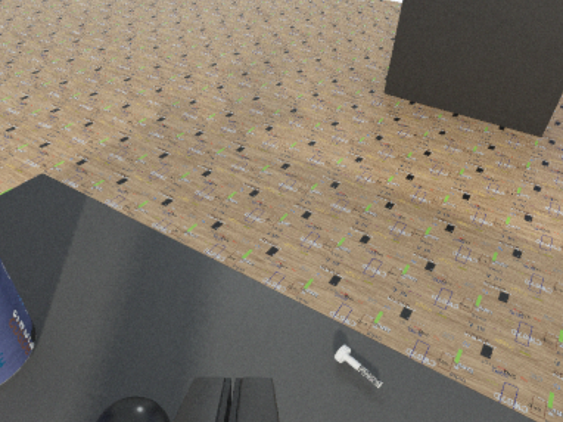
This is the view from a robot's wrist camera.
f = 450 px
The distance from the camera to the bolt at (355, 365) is 29.8 centimetres.
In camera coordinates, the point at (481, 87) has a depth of 237.5 centimetres.
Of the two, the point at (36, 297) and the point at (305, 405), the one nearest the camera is the point at (305, 405).
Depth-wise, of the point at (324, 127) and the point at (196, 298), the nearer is the point at (196, 298).
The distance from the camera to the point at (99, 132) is 218.0 centimetres.
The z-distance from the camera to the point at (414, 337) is 132.5 centimetres.
